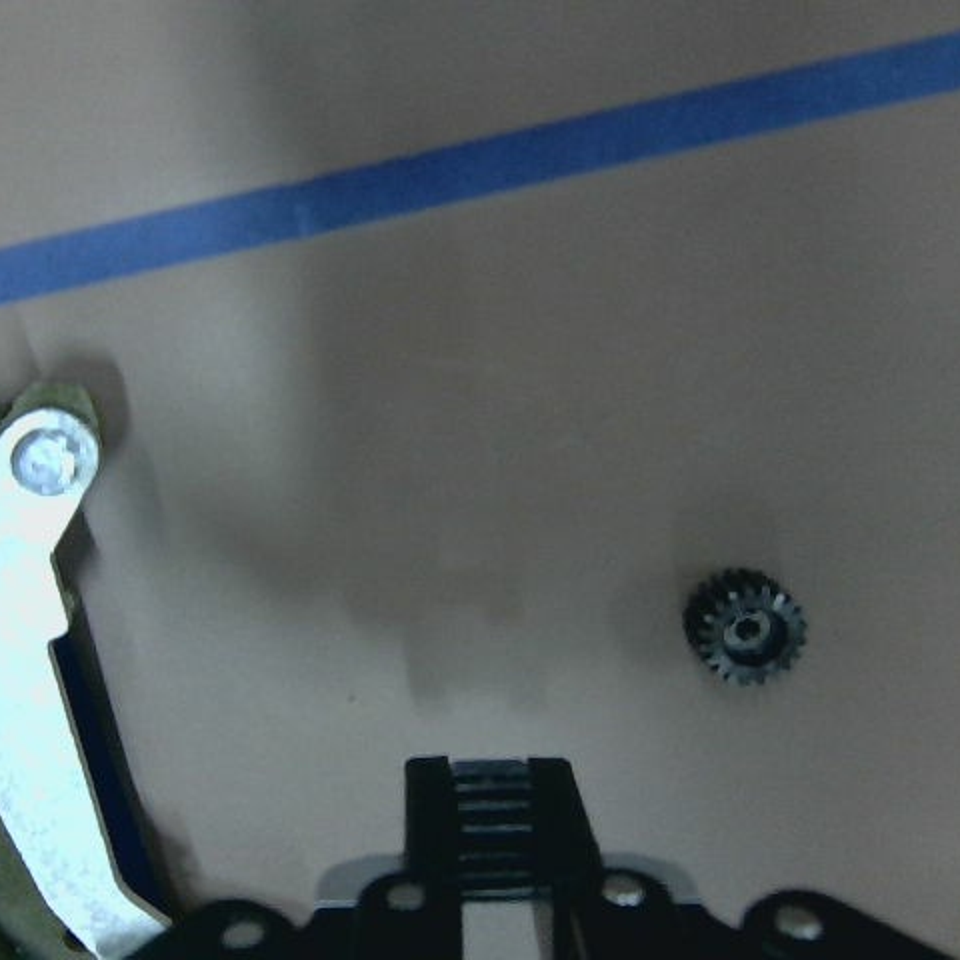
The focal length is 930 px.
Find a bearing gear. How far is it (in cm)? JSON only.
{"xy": [745, 625], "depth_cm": 18.5}
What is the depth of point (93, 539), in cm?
18.2
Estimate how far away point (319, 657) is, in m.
0.190
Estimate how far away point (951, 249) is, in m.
0.173
